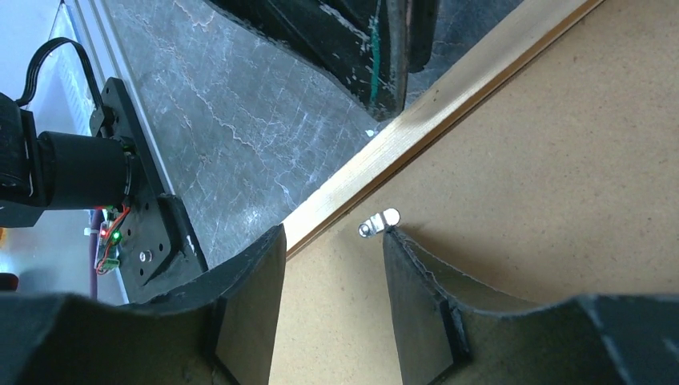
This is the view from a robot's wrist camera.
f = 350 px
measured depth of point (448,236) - 13.9 centimeters.
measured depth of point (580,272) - 11.3 centimeters.
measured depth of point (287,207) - 20.7 centimeters.
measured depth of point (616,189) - 10.8 centimeters.
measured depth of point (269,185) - 21.6 centimeters.
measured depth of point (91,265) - 33.5 centimeters.
